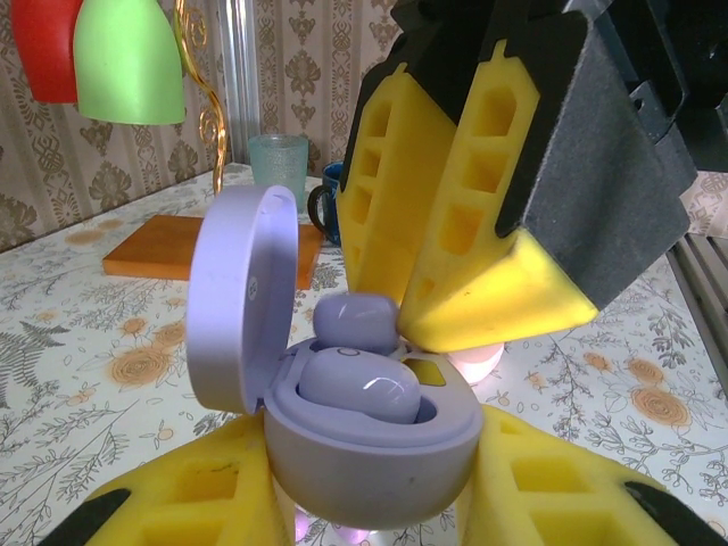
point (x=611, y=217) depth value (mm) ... 86
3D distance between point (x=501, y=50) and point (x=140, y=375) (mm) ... 340
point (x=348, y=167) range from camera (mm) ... 132
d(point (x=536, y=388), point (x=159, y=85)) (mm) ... 385
